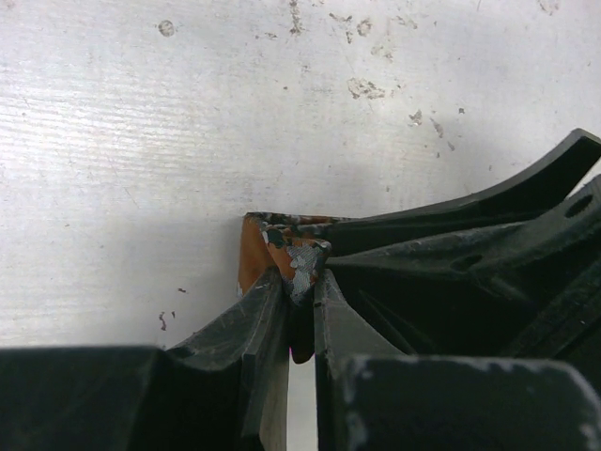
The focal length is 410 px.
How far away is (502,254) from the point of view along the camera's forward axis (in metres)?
0.12

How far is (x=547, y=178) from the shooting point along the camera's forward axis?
15.0 cm

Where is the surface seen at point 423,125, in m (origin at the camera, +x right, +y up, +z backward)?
(0.071, 0.057, -0.231)

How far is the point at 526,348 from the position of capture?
0.12 meters

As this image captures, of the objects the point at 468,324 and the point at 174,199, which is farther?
the point at 174,199

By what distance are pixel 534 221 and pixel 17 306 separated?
0.20 m

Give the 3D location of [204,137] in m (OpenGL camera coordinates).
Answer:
(-0.044, 0.040, -0.190)

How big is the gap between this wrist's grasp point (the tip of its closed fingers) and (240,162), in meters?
0.07

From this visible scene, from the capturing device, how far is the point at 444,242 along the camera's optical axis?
0.14 m

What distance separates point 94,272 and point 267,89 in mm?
114

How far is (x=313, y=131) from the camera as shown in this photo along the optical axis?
208 mm

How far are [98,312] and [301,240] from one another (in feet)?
0.33

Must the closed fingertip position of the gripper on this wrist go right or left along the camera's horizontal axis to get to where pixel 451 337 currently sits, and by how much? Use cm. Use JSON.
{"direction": "right", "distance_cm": 5.1}

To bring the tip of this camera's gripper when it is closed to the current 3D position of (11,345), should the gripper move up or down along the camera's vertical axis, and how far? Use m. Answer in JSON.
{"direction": "down", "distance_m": 0.030}

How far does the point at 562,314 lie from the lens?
10.8 centimetres

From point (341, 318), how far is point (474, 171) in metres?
0.19

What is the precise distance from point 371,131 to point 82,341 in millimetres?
172

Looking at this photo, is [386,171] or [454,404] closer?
[454,404]

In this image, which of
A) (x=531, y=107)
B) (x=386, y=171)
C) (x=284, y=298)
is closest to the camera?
(x=284, y=298)

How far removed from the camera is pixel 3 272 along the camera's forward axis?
16.6 centimetres

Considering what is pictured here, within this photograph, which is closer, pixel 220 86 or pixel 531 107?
pixel 220 86

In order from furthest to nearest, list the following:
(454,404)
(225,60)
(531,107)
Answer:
(531,107) > (225,60) > (454,404)

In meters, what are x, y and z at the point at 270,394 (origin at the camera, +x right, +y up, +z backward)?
(-0.006, -0.032, -0.077)

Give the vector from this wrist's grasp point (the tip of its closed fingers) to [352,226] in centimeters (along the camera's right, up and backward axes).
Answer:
(2.2, 1.8, -2.4)

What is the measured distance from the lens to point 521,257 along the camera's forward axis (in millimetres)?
111

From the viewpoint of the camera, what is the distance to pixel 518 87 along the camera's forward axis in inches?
10.04

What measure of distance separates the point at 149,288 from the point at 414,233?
120 mm
